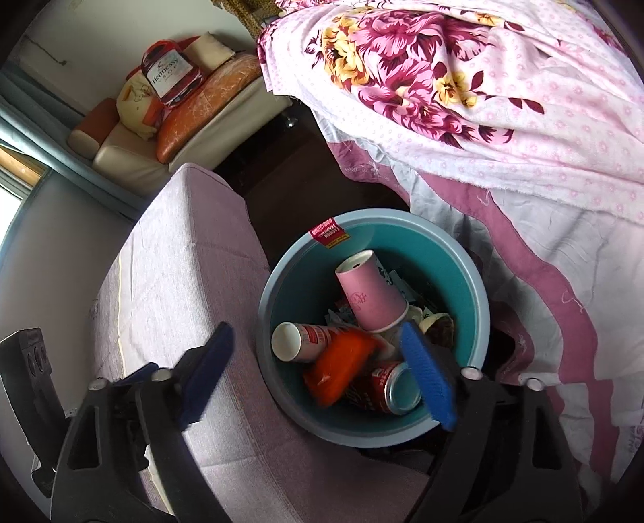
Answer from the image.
narrower than 1 inch, the pink paper cup located at 378,305? Write 1 for yes and 0 for no.
Answer: 0
Depth to the teal trash bin, please. Give it in inches. Digits only.
Answer: 11.9
What's the overall length of the pink paper cup located at 378,305 (inches)? Digits only.
Answer: 3.9
Range to the red can located at 390,389 (inches)? Digits only.
Answer: 8.0
How long is the red-and-white cup located at 294,342 in actual size (inches)? Digits only.
Answer: 2.4
